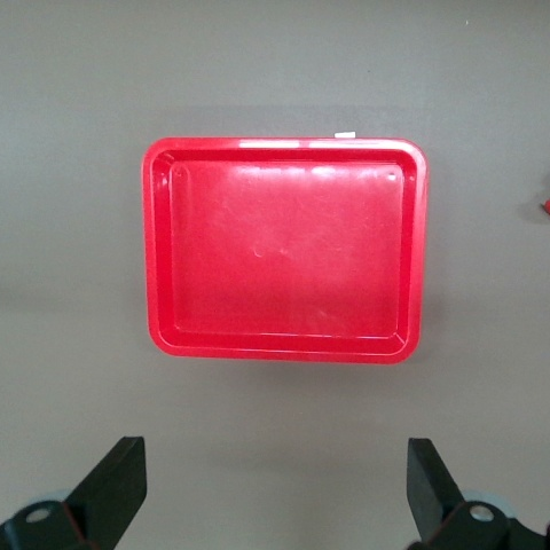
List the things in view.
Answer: A red tray, two dark gripper fingers, a small white piece at the tray's top edge and a bit of something red at the right edge are in view on a grey surface.
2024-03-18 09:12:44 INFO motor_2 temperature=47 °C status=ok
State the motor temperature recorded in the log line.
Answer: The log line records a motor temperature of 47 °C.
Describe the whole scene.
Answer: An empty red tray with rounded corners sits on a plain grey surface, seen from above. Two dark gripper fingers reach in from the bottom corners, and a small piece of something red peeks in at the right edge.
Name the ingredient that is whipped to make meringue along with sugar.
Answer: Egg whites.
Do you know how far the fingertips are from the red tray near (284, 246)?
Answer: Roughly 43.0 cm
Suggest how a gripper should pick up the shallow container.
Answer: Grip it by the rim, keeping it level.
